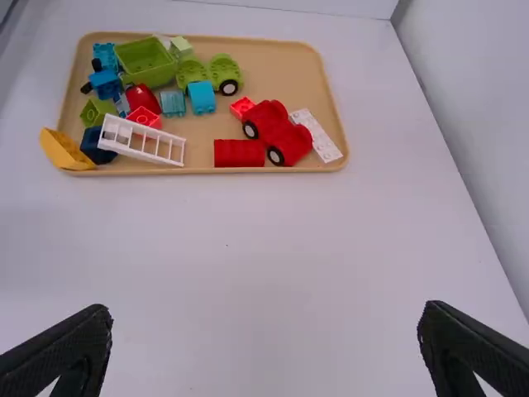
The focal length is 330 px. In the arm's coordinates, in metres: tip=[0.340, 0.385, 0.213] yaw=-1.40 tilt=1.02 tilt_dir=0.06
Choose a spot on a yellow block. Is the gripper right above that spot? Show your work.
Yellow block: pixel (67, 150)
Spot straight below the gripper: (226, 377)
Gap right in the image: about -0.191 m
Gap up in the image: about 0.217 m
Image right, in the arm's axes = (cos(yaw), sin(yaw)) = (cos(-1.40), sin(-1.40)) = (0.170, -0.985)
Image up, in the arm's axes = (-sin(yaw), cos(yaw)) = (0.985, 0.170)
Move = gap right * image right + gap up * image up = -0.191 * (0.170, -0.985) + 0.217 * (0.985, 0.170) = (0.181, 0.225) m
Target = tip + move = (0.340, 0.385) + (0.181, 0.225) = (0.521, 0.610) m
Length of the move = sqrt(0.181^2 + 0.225^2) = 0.289 m
Lined up (within 0.02 m)? 0.289 >= 0.02, so no
